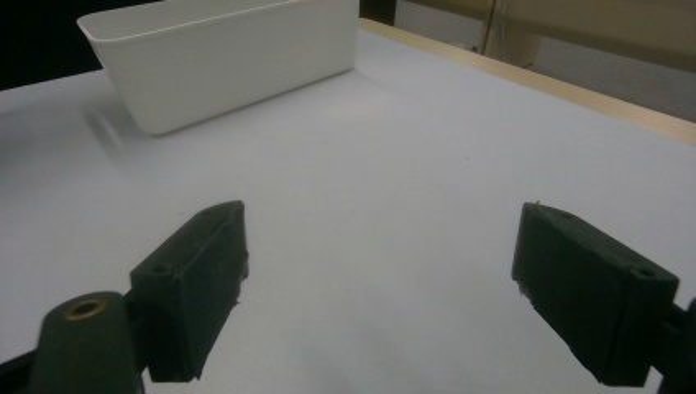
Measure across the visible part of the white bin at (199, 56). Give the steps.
Actual size ≈ 25.5 cm
Opposite edges: (109, 76), (355, 32)
Apparent size = √((355 - 109)² + (76 - 32)²) = 250 px
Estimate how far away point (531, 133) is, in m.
0.339
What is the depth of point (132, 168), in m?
0.310
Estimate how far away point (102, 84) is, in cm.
43.2
